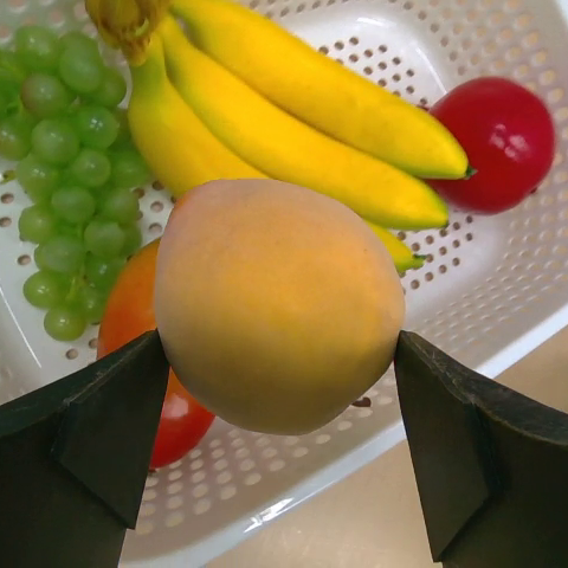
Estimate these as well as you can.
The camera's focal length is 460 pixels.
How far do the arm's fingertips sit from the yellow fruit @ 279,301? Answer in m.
0.042 m

